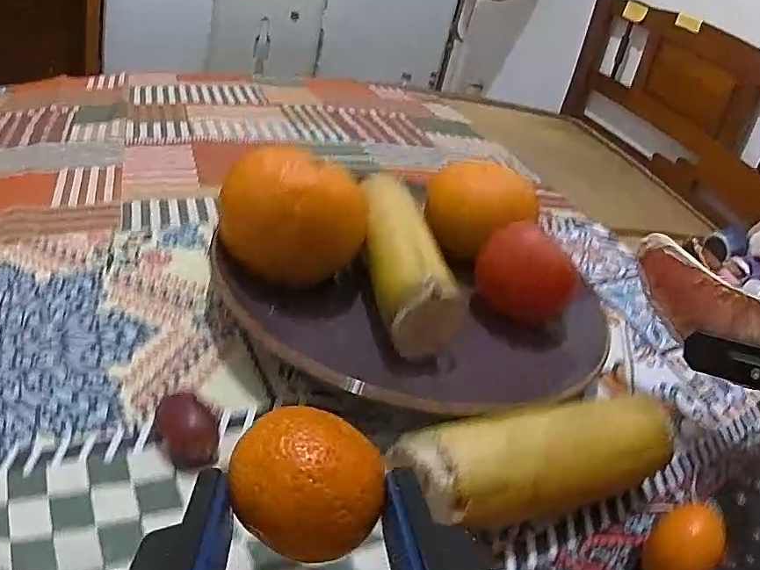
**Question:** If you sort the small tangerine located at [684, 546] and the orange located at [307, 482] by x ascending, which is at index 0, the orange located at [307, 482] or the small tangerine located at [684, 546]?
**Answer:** The orange.

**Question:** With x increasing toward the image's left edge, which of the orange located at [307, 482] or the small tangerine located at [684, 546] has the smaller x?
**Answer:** The small tangerine.

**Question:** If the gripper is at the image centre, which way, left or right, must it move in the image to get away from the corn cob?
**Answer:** Left.

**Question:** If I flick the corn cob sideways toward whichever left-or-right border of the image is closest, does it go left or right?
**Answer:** Right.

